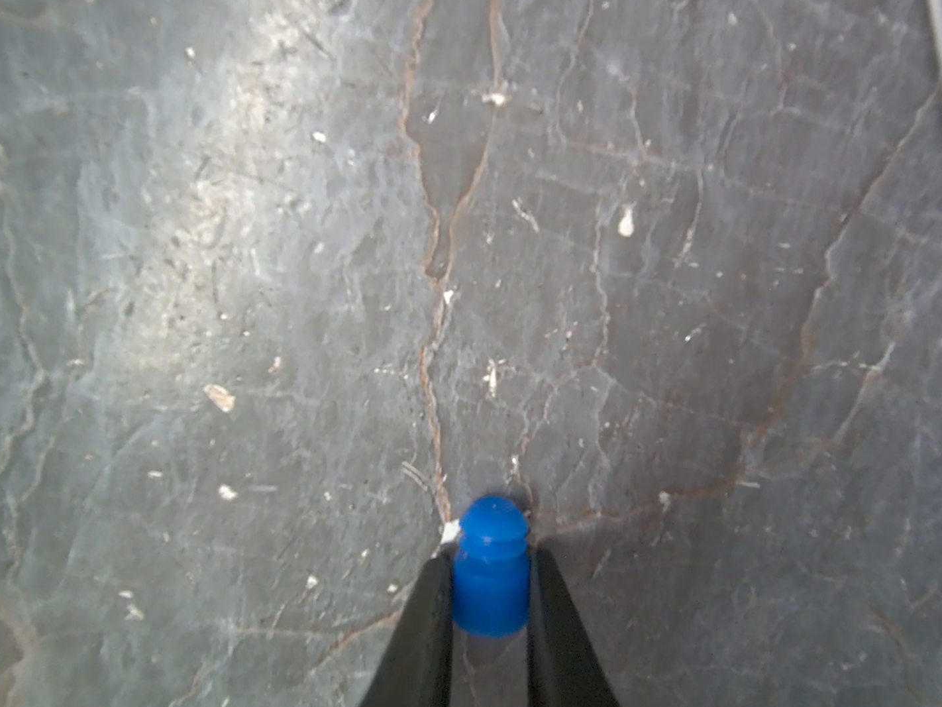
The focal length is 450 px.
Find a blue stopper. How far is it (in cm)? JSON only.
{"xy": [493, 564], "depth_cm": 9.0}
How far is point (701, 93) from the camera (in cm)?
9.0
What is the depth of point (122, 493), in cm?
9.2
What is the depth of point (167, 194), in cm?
8.5
